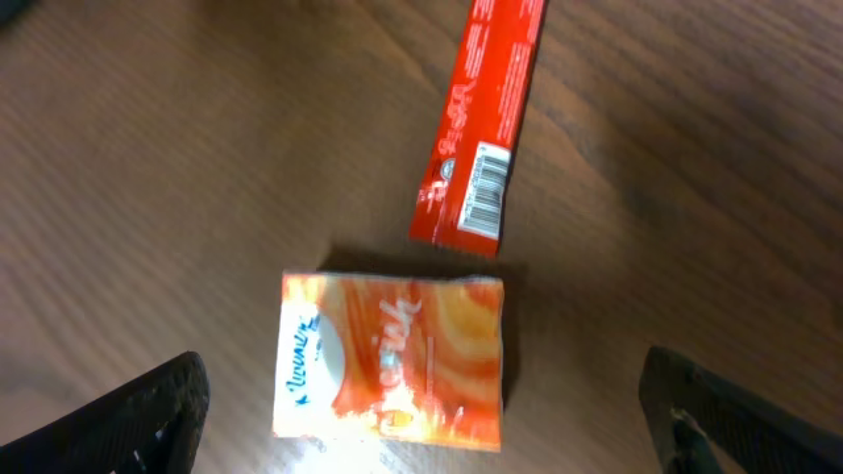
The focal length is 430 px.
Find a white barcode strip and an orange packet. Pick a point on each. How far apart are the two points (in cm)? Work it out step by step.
White barcode strip: pixel (488, 184), depth: about 15.8 cm
Orange packet: pixel (390, 353), depth: about 13.0 cm
Difference across the image: about 6.4 cm
Depth difference = 15.8 - 13.0 = 2.8 cm
Total distance = sqrt(difference across the image^2 + depth difference^2) = sqrt(6.4^2 + 2.8^2) = 7.0 cm
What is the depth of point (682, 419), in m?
0.072
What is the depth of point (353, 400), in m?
0.130
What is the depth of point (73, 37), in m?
0.203
